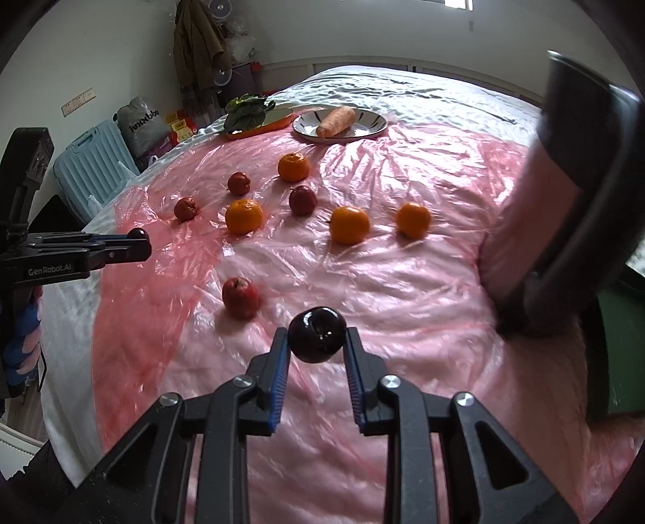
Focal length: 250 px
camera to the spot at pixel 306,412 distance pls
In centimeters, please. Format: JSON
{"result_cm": 13.8}
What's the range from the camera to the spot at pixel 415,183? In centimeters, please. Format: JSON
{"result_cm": 28.8}
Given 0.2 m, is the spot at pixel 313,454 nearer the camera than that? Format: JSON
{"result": true}
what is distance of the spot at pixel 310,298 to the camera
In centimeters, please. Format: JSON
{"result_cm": 20.0}
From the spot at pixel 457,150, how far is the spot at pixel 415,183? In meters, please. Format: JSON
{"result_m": 0.151}
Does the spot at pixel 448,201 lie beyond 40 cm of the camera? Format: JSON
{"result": false}
